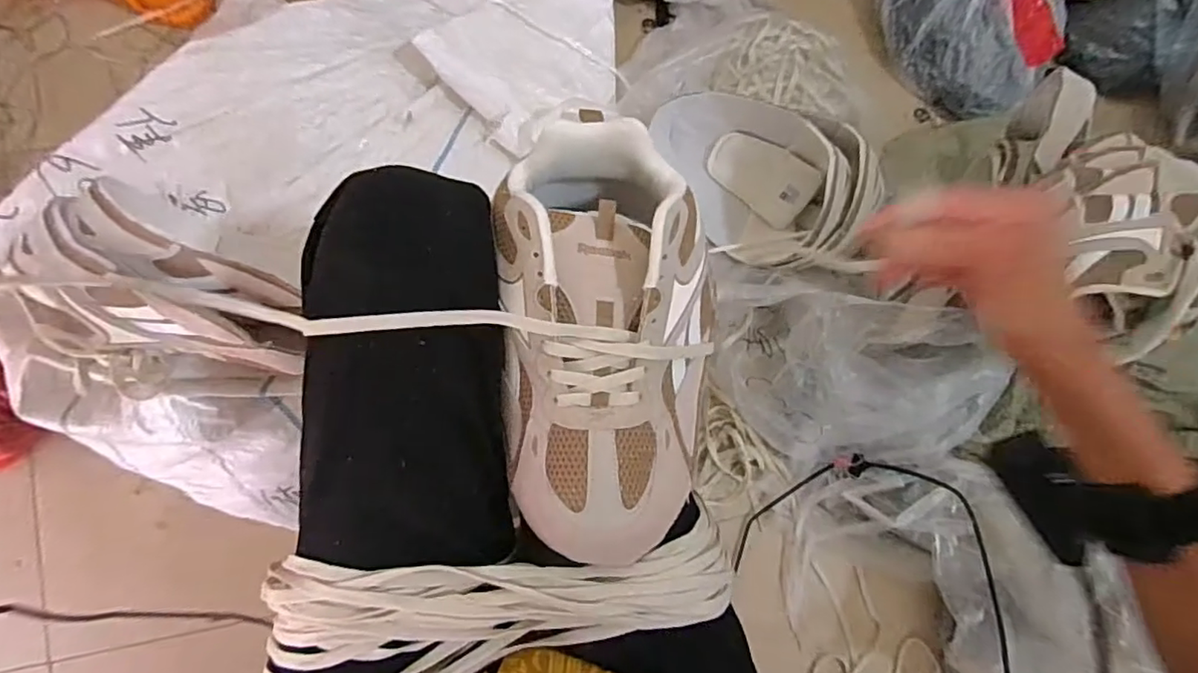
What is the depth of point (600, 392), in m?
0.320
